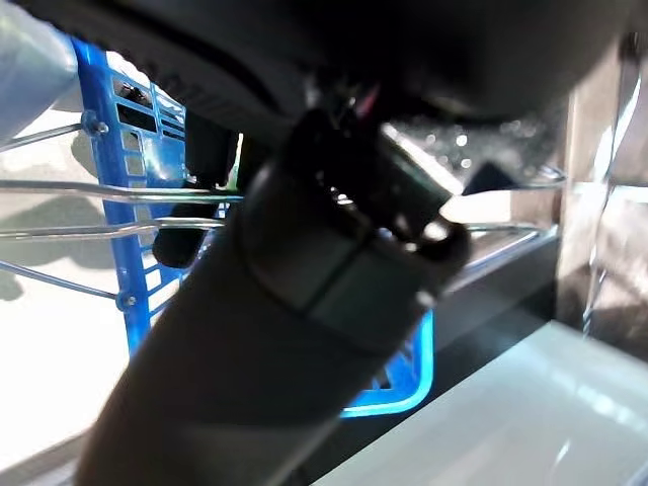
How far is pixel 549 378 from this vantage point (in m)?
0.74

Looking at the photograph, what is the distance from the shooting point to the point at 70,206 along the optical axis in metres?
0.47

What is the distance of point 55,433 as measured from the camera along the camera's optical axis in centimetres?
55.1

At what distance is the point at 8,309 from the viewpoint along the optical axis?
47.5 centimetres

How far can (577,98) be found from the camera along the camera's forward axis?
2.114ft

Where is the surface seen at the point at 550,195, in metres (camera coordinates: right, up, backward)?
(0.566, 0.154, -0.765)

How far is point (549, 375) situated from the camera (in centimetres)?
74.6

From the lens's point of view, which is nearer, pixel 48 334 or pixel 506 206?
pixel 48 334

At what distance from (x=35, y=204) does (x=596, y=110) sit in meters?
1.11

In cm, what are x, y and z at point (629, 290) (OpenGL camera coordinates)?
(83.9, -9.2, -82.7)

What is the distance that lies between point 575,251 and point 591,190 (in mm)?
163

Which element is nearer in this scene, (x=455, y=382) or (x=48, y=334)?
(x=48, y=334)

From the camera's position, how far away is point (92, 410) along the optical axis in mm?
567

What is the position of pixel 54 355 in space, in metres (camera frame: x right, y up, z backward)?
(-0.470, -0.171, -0.520)

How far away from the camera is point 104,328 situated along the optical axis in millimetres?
539

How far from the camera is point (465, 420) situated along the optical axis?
0.70 m

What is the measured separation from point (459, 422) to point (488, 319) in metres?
0.25

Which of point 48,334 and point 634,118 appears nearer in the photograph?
point 48,334

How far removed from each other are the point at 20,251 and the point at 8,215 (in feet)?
0.19

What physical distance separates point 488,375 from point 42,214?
3.253 ft

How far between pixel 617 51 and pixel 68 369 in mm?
1293
